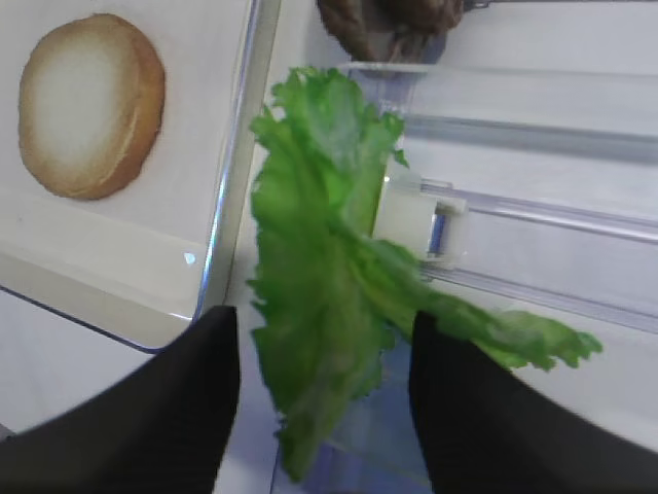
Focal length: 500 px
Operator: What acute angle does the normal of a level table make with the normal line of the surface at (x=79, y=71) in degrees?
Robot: 2
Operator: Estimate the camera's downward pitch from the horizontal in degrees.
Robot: 62
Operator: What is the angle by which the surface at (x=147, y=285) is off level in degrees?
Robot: 1
